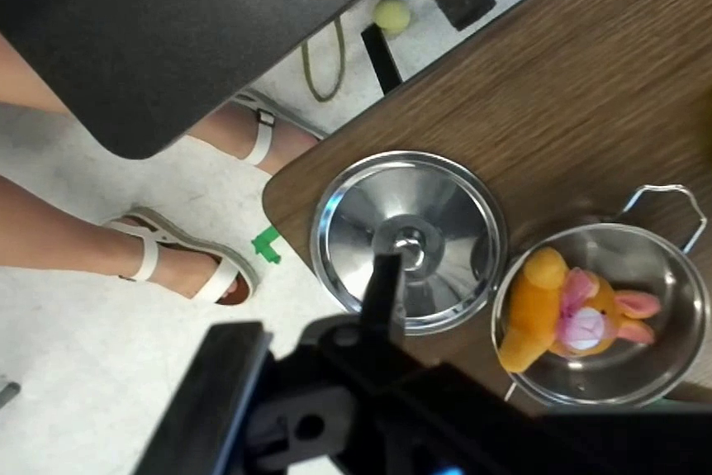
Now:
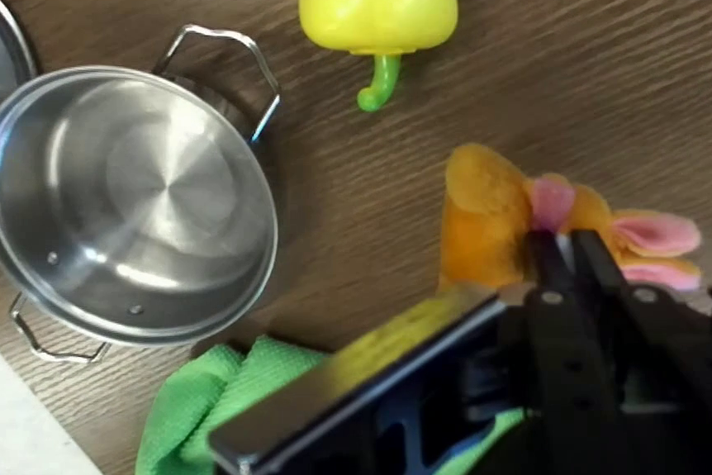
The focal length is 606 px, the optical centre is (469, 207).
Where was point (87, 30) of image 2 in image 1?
[534, 195]
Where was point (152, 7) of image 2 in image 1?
[583, 173]
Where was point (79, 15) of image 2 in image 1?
[530, 185]
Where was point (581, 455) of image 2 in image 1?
on the gripper
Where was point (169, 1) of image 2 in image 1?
[596, 167]
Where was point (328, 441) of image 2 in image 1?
on the gripper
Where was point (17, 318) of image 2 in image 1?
hidden
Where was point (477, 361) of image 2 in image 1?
on the gripper
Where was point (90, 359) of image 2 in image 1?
hidden
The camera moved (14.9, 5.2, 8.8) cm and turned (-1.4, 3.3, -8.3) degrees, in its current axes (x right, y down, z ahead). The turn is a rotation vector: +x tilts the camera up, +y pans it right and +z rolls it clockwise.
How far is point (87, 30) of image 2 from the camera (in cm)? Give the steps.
In image 1: (534, 195)
Lens distortion: small
Corrected for the turn = (534, 195) rotated by (1.4, -3.3, 8.3) degrees = (501, 187)
Parallax in x = 501 - 87 = 414 px
Pixels from centre = 501 - 469 = 32 px
Depth = (focal length * move right - pixels from centre * move ahead) / parallax = (606 * 14.9 - 32 * 8.8) / 414 = (9029.4 - 281.6) / 414 = 8747.8 / 414 = 21.1 cm
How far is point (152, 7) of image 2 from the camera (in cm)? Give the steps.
In image 1: (583, 173)
Lens distortion: small
Corrected for the turn = (583, 173) rotated by (1.4, -3.3, 8.3) degrees = (552, 173)
Parallax in x = 552 - 152 = 400 px
Pixels from centre = 552 - 469 = 83 px
Depth = (focal length * move right - pixels from centre * move ahead) / parallax = (606 * 14.9 - 83 * 8.8) / 400 = (9029.4 - 730.4) / 400 = 8299 / 400 = 20.7 cm
